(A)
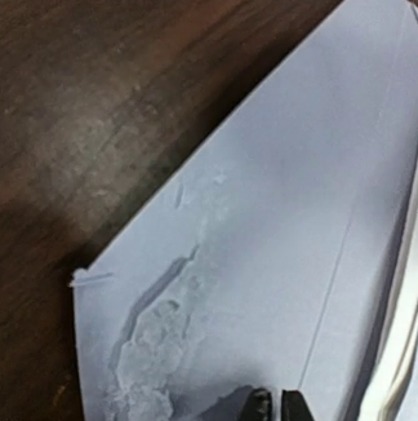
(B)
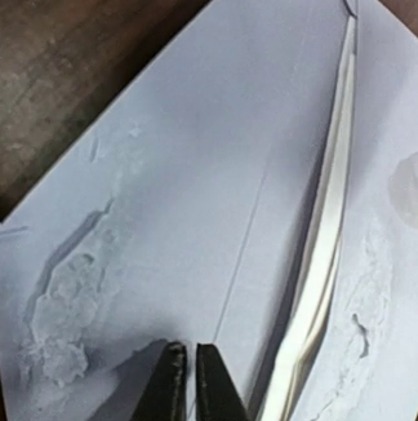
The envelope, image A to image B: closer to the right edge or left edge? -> left edge
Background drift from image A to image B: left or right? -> left
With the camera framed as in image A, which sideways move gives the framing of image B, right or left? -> right
